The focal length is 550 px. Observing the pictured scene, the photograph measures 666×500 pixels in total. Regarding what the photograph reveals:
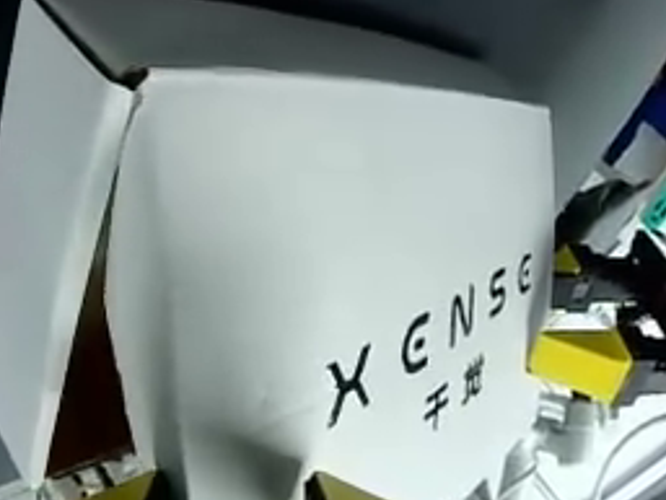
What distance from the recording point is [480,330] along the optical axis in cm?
18.4

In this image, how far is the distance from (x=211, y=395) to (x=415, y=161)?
7.4 cm

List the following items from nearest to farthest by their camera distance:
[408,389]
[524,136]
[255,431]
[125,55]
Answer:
[125,55], [255,431], [408,389], [524,136]

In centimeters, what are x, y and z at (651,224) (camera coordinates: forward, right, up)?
(398.4, 265.6, 24.0)

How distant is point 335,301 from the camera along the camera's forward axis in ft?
0.379

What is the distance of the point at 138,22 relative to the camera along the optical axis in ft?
0.295

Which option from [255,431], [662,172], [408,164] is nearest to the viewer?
[255,431]

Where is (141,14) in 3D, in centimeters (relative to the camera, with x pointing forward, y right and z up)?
(9.4, -3.5, 4.6)

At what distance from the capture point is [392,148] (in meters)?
0.123

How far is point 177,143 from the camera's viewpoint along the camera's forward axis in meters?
0.079

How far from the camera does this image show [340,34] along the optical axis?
0.144 metres

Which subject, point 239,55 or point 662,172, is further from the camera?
point 662,172

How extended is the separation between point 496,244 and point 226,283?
0.116 m

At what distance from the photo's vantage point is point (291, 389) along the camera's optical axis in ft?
0.360

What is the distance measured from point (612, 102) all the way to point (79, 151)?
51.3 cm

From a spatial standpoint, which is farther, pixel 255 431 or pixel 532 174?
pixel 532 174

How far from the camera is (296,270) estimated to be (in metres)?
0.104

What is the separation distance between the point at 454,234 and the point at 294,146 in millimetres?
71

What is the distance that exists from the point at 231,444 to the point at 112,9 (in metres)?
0.087

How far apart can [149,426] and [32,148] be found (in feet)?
0.194

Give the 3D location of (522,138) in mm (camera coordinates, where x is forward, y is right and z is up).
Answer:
(187, 69, 40)

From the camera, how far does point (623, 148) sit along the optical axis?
13.062 feet

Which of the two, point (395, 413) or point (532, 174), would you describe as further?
point (532, 174)
